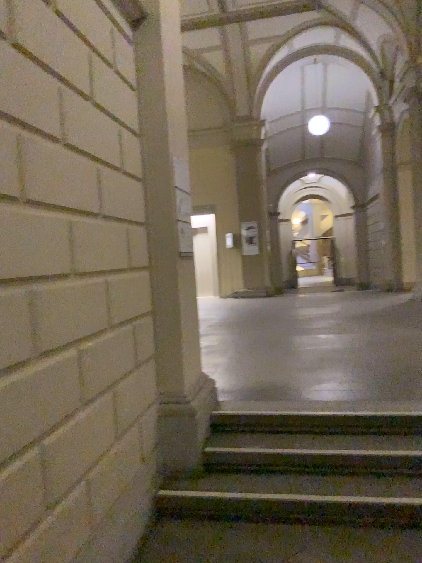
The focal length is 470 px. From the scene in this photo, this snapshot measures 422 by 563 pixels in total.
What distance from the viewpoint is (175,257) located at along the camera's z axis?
10.6 ft

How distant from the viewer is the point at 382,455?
2.90 metres

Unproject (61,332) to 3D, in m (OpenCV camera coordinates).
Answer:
(-0.60, 0.23, 1.88)

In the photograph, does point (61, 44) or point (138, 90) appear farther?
point (138, 90)

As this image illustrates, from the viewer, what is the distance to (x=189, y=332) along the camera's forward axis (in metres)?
3.29

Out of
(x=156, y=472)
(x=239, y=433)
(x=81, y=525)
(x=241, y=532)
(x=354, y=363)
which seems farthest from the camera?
(x=354, y=363)

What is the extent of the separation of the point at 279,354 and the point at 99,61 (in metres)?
3.45

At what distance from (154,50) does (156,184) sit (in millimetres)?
880

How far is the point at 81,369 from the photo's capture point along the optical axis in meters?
2.03

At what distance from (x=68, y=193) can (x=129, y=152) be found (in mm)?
886

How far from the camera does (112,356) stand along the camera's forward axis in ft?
7.85

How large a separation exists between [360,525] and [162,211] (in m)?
2.22

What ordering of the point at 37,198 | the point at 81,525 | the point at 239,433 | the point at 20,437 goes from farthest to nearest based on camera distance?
the point at 239,433, the point at 81,525, the point at 37,198, the point at 20,437

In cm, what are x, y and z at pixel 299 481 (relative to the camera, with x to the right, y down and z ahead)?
(54, 125, 282)

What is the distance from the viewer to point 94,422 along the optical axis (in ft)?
7.00

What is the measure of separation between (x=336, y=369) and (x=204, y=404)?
57.3 inches

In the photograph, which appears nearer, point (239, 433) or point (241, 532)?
point (241, 532)

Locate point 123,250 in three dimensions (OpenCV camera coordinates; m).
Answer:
(-0.49, -0.14, 2.63)

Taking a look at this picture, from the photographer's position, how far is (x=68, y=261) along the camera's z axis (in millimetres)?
1965

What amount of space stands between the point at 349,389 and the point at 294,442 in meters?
0.85

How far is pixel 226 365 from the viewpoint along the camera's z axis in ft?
15.4

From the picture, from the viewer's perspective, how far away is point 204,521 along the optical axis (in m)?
2.67

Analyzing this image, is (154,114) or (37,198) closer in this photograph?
(37,198)
